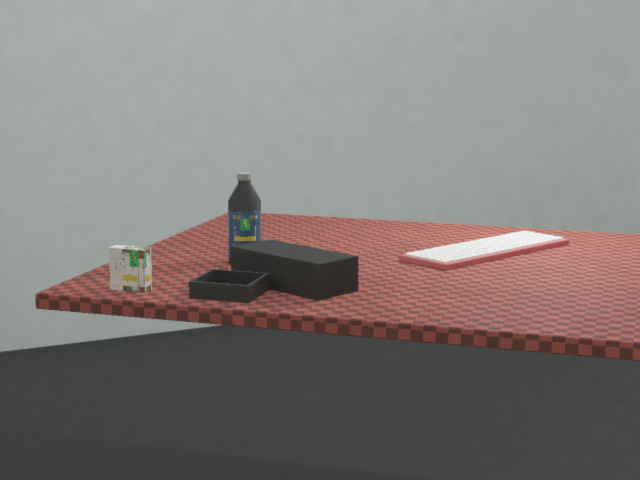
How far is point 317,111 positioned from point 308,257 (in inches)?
111.22

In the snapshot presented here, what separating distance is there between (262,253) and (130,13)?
8.282 ft

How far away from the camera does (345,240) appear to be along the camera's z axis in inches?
104.59

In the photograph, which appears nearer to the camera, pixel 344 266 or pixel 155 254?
pixel 344 266

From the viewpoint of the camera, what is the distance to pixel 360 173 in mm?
5030

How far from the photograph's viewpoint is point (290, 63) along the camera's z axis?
15.693 ft

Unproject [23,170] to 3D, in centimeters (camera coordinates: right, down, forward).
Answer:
(-112.3, -26.3, 433.7)

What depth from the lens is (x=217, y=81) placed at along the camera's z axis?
15.237 ft

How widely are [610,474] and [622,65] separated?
9.495 ft

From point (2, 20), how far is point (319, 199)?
152.1cm

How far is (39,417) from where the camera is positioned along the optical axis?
3.681 metres

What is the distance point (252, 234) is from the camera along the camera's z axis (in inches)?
92.79

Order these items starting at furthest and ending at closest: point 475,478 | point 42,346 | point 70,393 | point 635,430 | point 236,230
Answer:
point 42,346, point 70,393, point 635,430, point 475,478, point 236,230

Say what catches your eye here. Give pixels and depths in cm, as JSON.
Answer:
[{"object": "bottle", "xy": [243, 214], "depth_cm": 234.4}]

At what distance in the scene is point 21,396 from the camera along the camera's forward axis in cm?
388.6

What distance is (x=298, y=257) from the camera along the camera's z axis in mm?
2114

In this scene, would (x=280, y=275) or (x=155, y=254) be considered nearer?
(x=280, y=275)

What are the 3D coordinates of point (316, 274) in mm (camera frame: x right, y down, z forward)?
(-6, 62, 2065)
